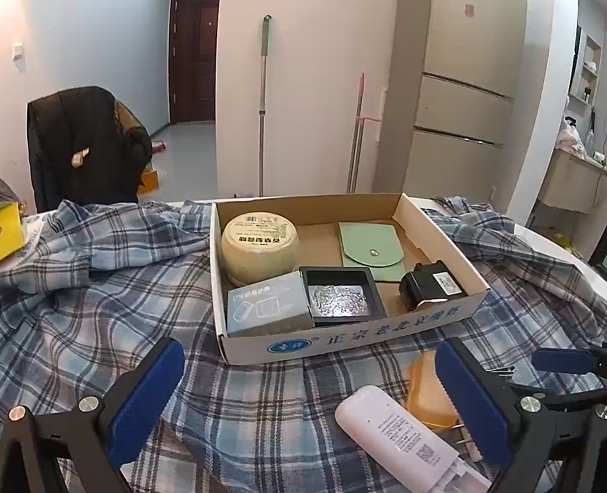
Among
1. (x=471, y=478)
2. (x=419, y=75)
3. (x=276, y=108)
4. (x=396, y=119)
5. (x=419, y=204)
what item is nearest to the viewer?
(x=471, y=478)

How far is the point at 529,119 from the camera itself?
1.220 meters

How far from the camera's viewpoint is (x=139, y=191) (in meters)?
2.019

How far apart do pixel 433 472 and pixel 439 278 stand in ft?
0.636

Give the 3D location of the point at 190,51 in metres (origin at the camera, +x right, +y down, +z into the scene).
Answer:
(-1.566, -2.693, 3.326)

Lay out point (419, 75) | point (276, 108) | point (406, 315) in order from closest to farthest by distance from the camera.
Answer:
point (406, 315) → point (419, 75) → point (276, 108)

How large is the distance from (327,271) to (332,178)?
5.198 feet

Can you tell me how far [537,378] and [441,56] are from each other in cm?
125.9

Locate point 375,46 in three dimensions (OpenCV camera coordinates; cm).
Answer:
(38.7, -109.5, 135.9)

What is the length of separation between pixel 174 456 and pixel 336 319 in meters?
0.159

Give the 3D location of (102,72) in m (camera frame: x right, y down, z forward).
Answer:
(-1.812, -1.570, 1.923)

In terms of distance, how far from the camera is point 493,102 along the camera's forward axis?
42.73 inches

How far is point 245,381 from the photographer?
0.201m

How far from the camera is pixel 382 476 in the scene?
146 millimetres

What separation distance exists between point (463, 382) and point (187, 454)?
0.169m

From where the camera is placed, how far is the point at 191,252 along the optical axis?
323 millimetres

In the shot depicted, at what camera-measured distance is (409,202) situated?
0.365 m

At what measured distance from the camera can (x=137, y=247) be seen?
298 millimetres

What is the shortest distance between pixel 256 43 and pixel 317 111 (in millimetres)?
519

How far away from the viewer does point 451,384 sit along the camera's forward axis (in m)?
0.090

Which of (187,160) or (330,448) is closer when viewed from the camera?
(330,448)

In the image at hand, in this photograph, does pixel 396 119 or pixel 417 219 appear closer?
pixel 417 219
